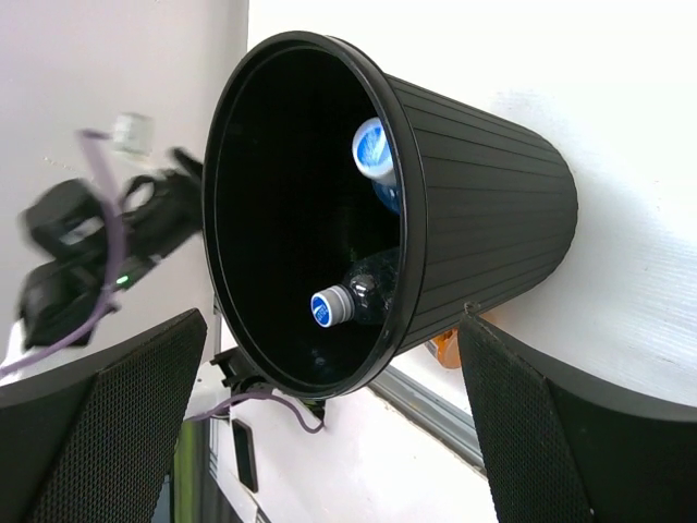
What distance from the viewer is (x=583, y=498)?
0.070 meters

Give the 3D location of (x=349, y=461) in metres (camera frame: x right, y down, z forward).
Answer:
(0.000, 0.317, 0.697)

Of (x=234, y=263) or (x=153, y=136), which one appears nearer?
(x=234, y=263)

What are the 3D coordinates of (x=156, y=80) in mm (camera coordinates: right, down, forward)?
(-354, -346, 777)

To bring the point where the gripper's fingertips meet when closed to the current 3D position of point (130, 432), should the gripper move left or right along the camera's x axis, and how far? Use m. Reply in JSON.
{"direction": "left", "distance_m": 0.045}

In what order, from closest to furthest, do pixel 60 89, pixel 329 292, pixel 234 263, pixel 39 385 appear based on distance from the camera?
pixel 39 385 → pixel 329 292 → pixel 234 263 → pixel 60 89

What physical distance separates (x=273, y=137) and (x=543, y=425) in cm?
33.2

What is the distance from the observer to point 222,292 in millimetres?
370

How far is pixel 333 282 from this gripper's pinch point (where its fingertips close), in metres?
0.272

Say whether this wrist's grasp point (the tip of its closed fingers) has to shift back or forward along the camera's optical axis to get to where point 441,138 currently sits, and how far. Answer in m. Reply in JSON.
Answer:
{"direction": "forward", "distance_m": 0.086}

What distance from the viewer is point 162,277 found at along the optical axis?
91.9 cm

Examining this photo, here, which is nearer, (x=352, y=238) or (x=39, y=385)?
(x=39, y=385)

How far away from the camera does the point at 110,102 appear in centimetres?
74.3

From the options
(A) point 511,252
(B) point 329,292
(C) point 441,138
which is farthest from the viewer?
(B) point 329,292

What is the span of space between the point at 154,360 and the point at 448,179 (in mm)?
175

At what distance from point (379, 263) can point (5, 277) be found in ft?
2.349

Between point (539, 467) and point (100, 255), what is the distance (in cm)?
43.1

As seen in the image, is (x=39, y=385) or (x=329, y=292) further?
(x=329, y=292)

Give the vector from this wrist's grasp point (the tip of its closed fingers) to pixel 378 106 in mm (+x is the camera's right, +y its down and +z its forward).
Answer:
(20, -94, 53)

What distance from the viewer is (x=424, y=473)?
572 millimetres

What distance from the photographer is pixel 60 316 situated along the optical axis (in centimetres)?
41.3

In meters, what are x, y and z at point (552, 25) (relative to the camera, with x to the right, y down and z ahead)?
(0.186, -0.222, 0.385)

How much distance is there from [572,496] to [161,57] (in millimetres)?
899

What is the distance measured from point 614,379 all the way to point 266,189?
0.361 metres

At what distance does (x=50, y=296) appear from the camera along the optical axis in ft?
1.337

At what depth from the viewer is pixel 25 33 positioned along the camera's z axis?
643 mm

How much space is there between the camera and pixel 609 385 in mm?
84
